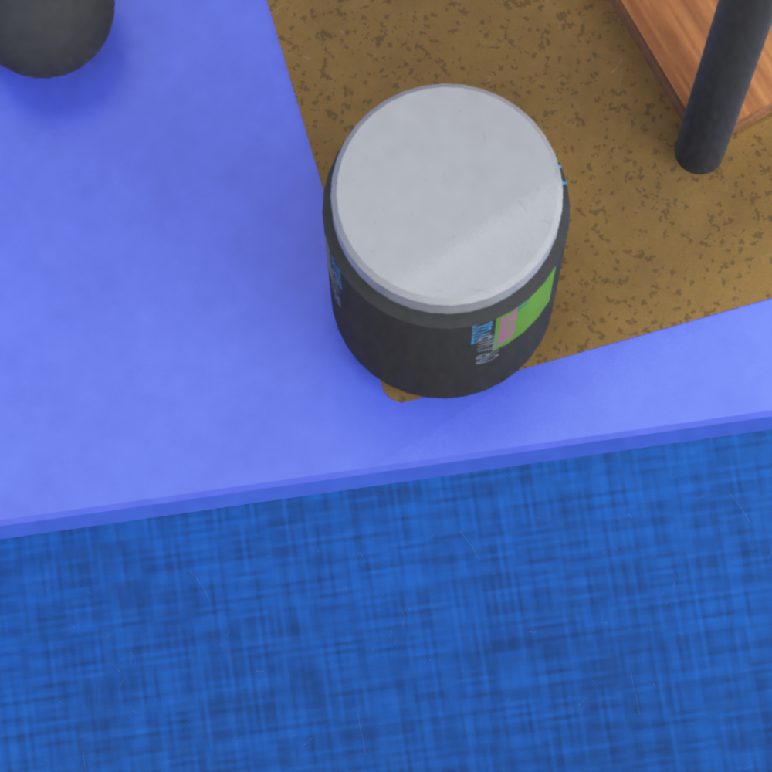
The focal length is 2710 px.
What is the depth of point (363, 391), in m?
1.05
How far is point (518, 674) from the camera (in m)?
1.94
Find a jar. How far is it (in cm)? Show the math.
Position in the image: (445, 239)
Edges: (327, 253), (568, 228)
Size in the image = √((568 − 327)² + (253 − 228)²) = 242 px
Physical size ≈ 8.4 cm
Distance from the camera = focal length × physical size ÷ size in the image = 2710 × 8.4 ÷ 242 = 94.1 cm
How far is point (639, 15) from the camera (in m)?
1.07
